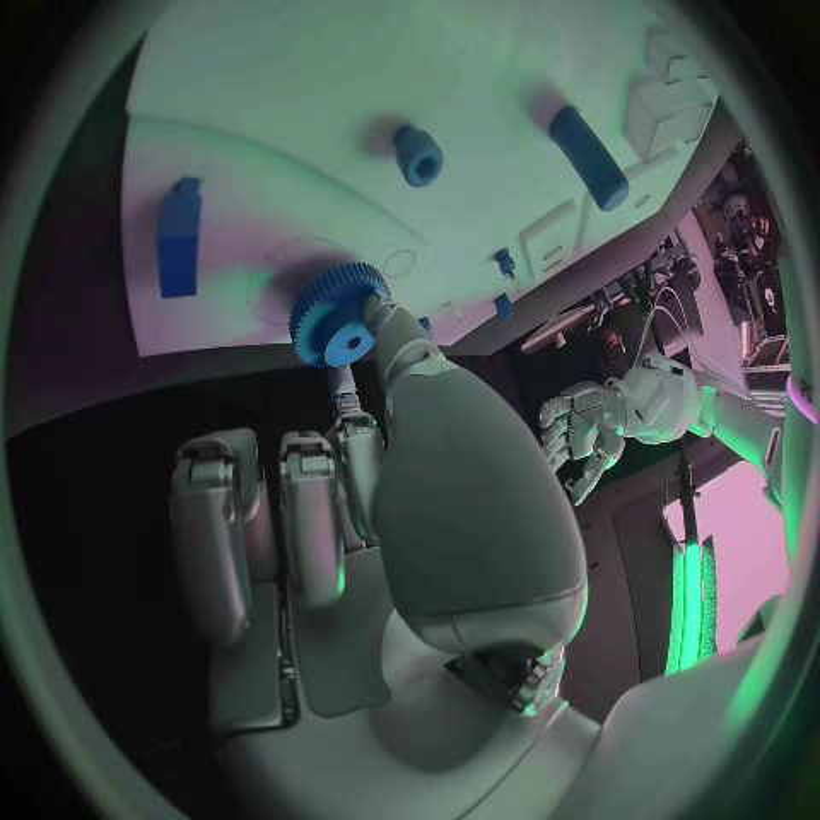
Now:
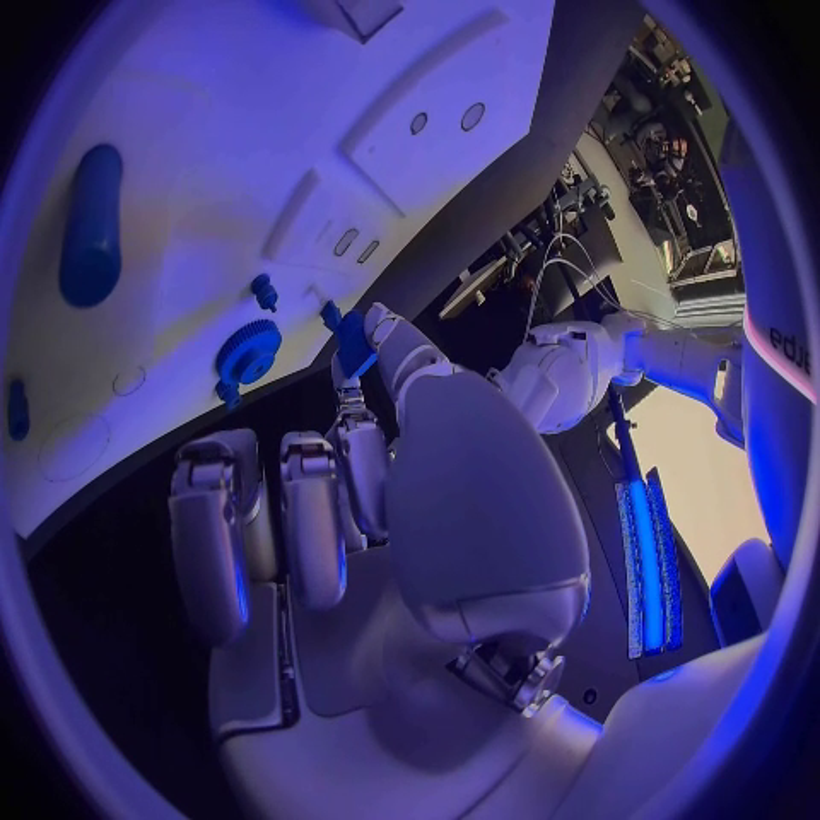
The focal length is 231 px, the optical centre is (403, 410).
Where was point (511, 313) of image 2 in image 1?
[588, 363]
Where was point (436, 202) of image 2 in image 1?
[594, 246]
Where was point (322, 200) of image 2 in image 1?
[566, 220]
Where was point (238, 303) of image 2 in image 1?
[484, 258]
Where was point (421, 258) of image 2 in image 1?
[557, 285]
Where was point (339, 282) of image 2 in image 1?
[520, 280]
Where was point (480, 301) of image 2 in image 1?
[560, 343]
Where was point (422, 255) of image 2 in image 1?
[560, 283]
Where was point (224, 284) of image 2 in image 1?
[494, 238]
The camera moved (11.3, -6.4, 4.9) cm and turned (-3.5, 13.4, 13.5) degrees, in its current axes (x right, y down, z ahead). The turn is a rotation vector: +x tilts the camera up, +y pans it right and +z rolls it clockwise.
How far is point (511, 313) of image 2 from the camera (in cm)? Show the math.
In image 1: (588, 363)
Lens distortion: too large to triangulate
Depth by eye ≈ 200.8 cm
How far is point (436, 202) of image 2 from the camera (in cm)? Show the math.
In image 1: (594, 246)
Lens distortion: too large to triangulate
Depth by eye ≈ 19.4 cm
